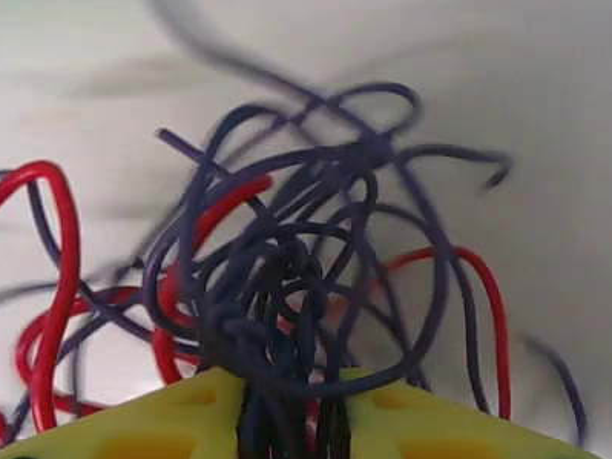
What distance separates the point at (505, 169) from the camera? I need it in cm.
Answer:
11.1 cm.
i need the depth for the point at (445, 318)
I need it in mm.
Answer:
117 mm.
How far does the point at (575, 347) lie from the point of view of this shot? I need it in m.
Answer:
0.112 m.
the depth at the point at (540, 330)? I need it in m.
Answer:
0.113 m.
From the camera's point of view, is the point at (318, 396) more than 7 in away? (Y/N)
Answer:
N.
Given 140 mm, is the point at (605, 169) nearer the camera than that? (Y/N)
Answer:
Y.
